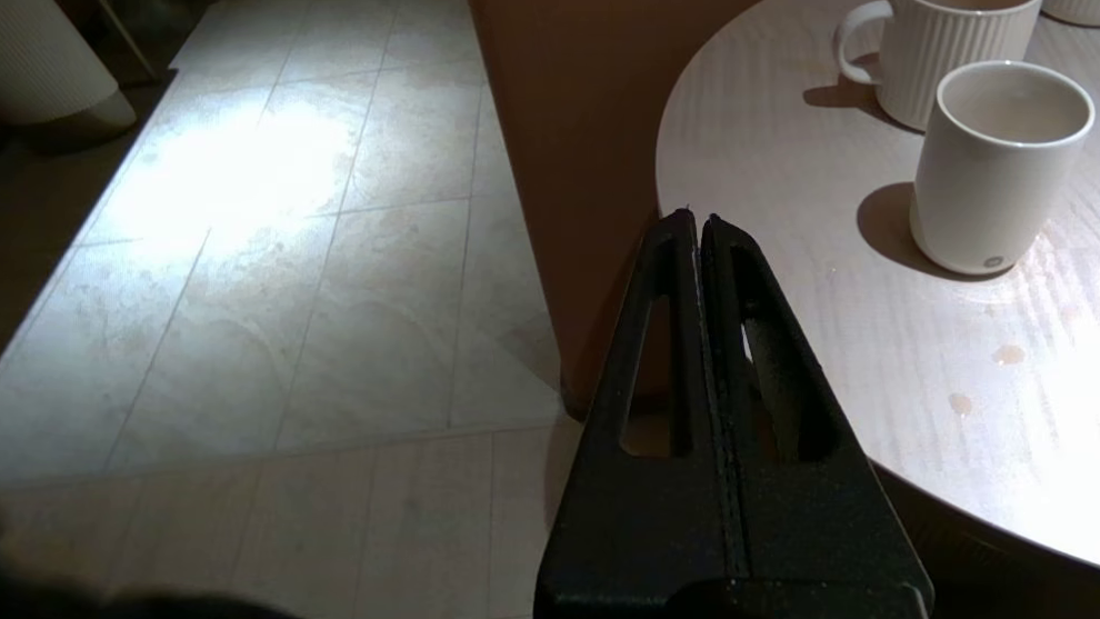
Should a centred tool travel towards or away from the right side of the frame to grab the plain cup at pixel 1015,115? towards
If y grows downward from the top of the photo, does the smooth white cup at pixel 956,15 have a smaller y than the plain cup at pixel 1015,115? yes
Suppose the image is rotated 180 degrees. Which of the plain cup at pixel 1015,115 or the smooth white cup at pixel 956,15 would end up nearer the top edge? the plain cup
